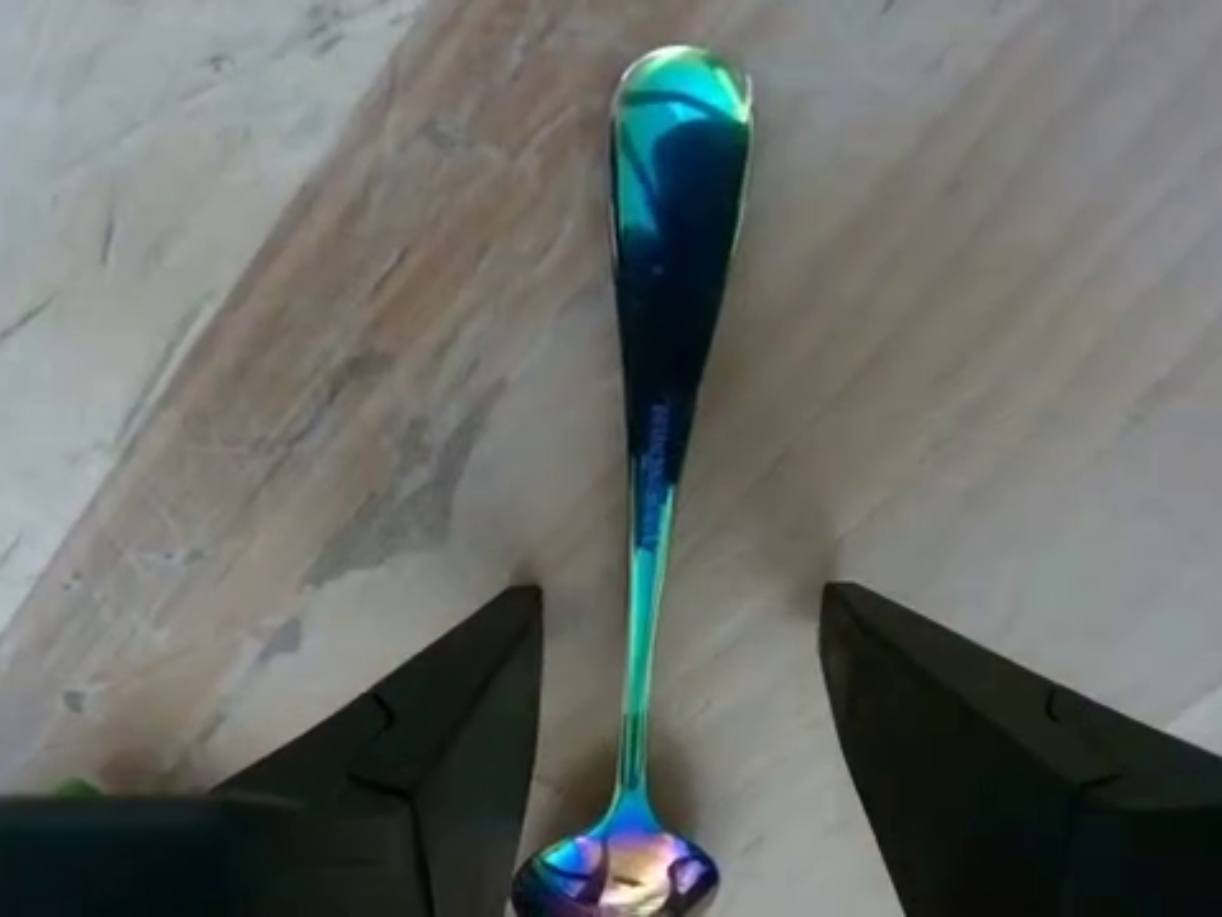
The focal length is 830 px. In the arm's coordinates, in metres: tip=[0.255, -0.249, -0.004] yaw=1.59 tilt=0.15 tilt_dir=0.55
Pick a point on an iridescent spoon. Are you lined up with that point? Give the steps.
Iridescent spoon: pixel (645, 436)
Going straight down, the gripper lands at: (672, 607)
Error right in the picture ≈ -0.003 m
Error up in the picture ≈ 0.026 m
Picture right, in the arm's axes = (cos(yaw), sin(yaw)) = (cos(1.59), sin(1.59)) = (-0.019, 1.000)
Picture up, in the arm's axes = (-sin(yaw), cos(yaw)) = (-1.000, -0.019)
Move = error right · picture right + error up · picture up = -0.003 · (-0.019, 1.000) + 0.026 · (-1.000, -0.019) = (-0.026, -0.003) m
Target = tip + move = (0.255, -0.249) + (-0.026, -0.003) = (0.229, -0.252) m
Distance to move = √((-0.026)² + (-0.003)²) = 0.026 m
Lined up (within 0.02 m)? 0.026 ≥ 0.02, so no
